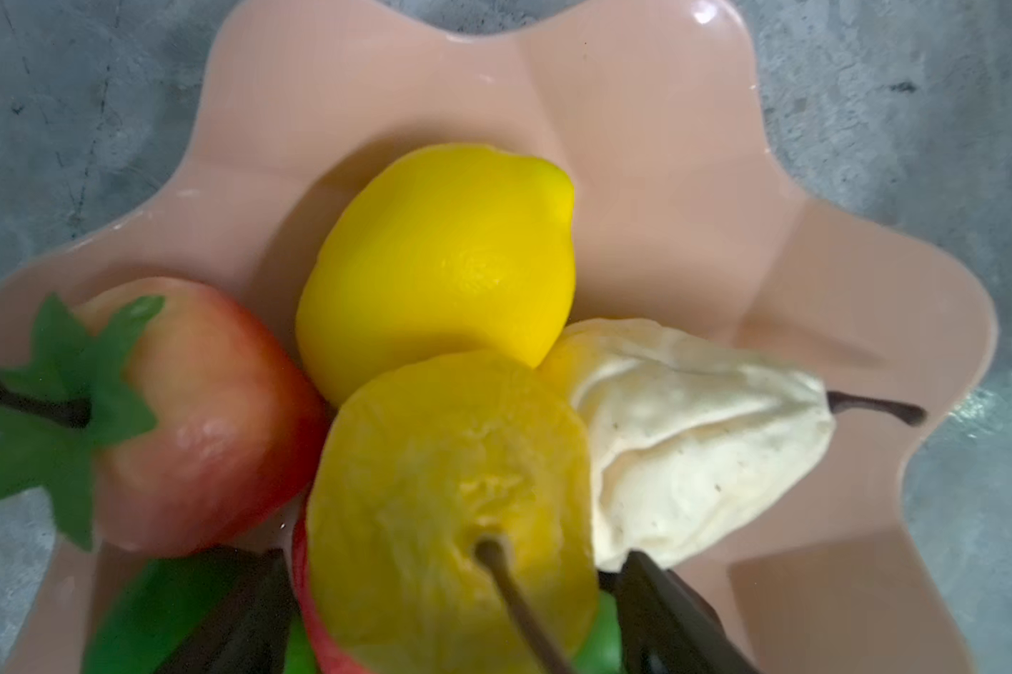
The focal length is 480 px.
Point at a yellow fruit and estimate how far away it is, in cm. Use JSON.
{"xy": [445, 271], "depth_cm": 10.4}
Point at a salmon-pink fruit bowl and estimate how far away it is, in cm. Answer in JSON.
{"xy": [617, 90], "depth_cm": 12.6}
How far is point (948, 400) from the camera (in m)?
0.120
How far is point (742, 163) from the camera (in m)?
0.130
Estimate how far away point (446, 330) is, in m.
0.106
